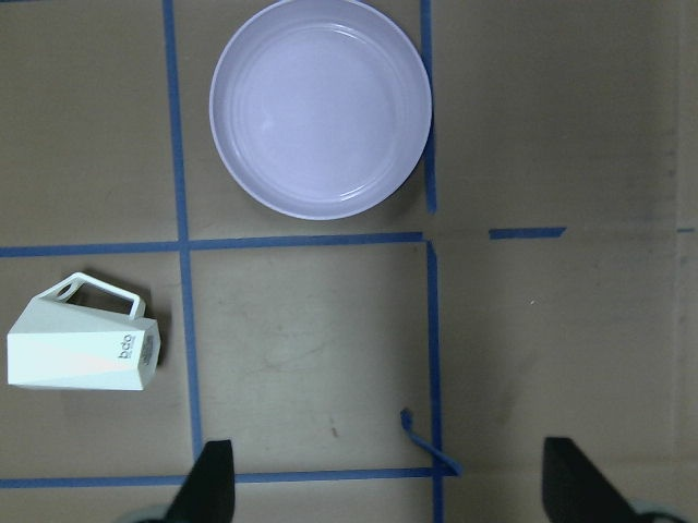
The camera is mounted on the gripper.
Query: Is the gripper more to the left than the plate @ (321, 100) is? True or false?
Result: False
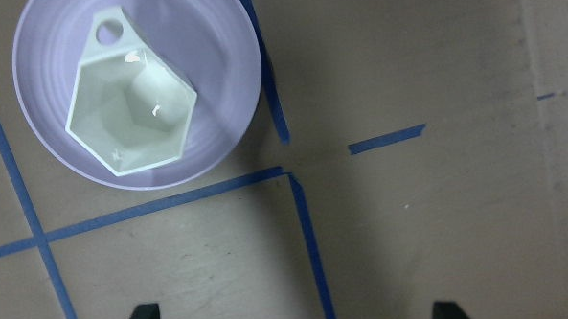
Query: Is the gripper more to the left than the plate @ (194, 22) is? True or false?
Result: False
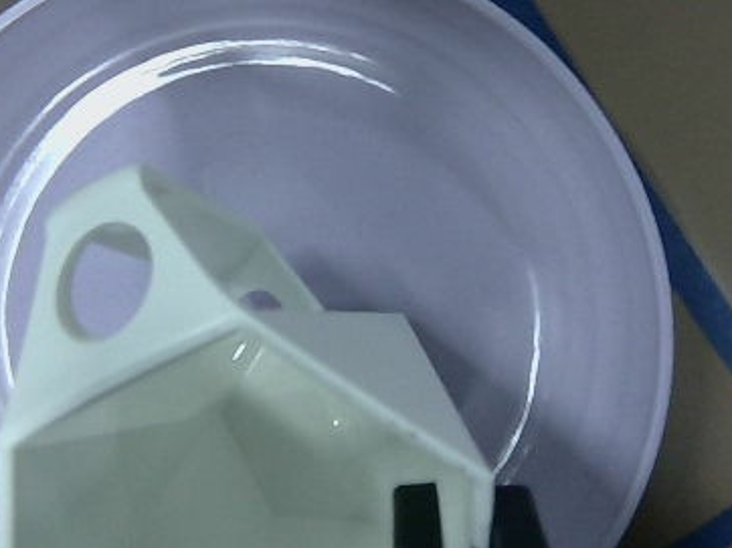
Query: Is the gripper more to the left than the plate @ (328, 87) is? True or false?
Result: False
